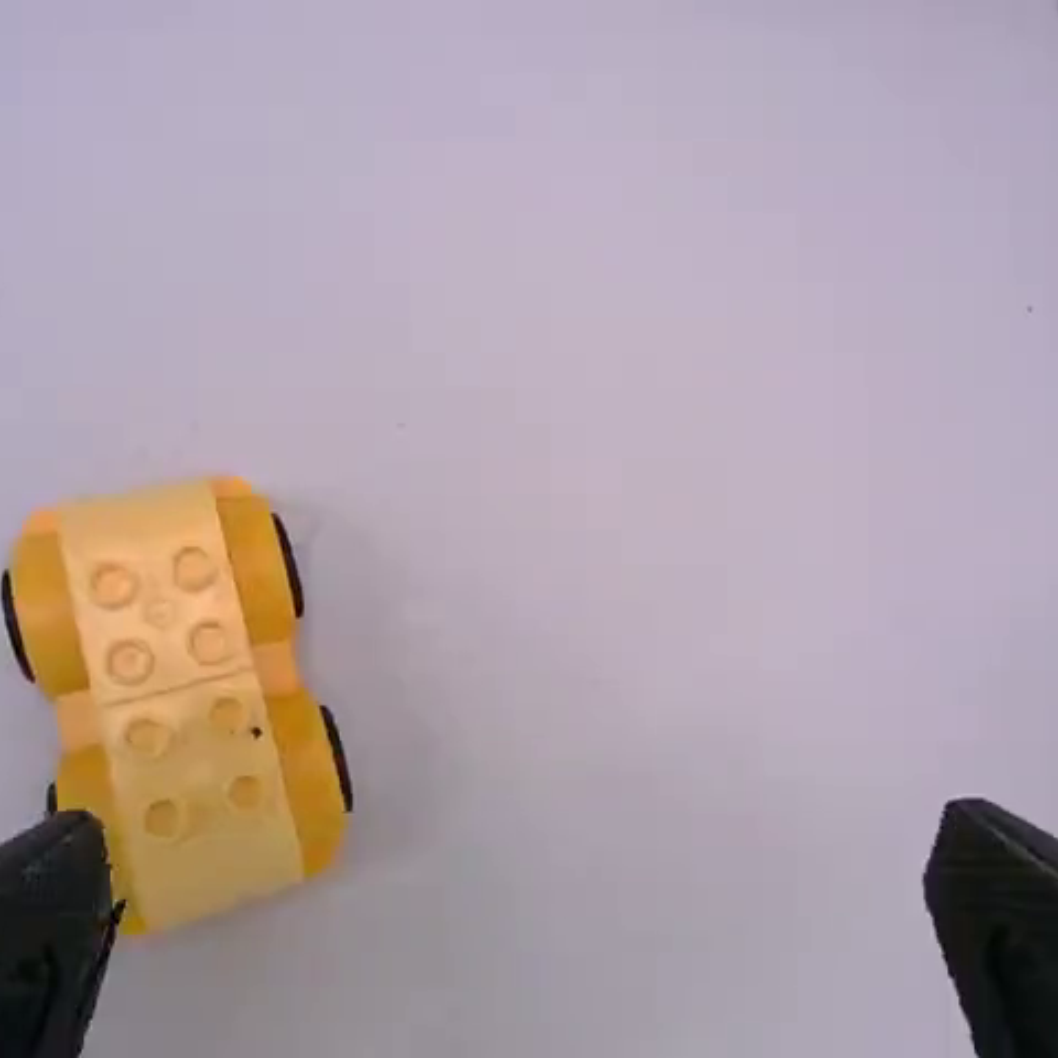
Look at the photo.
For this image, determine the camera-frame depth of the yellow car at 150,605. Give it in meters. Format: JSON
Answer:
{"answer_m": 0.177}
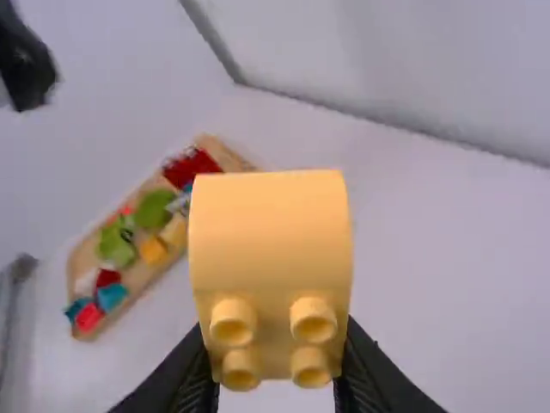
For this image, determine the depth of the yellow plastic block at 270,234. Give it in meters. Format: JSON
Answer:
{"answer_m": 0.065}
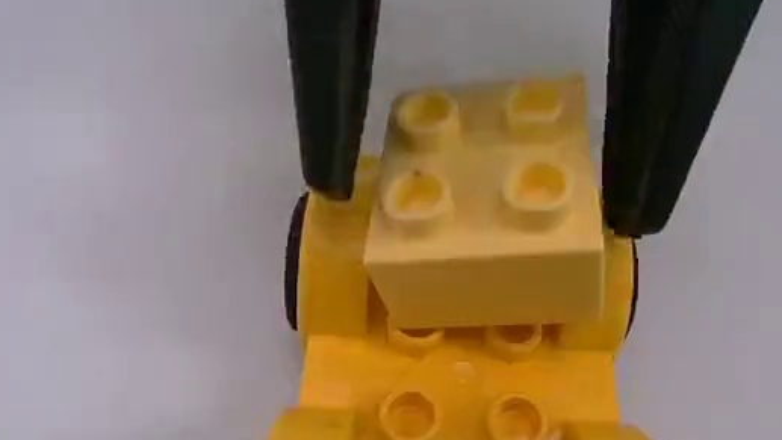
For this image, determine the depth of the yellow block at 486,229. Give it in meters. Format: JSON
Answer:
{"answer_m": 0.080}
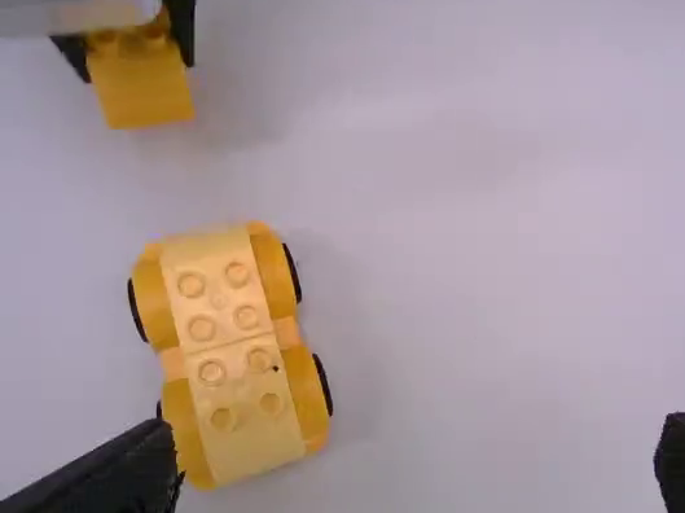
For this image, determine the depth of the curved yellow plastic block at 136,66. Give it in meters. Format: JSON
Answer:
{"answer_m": 0.188}
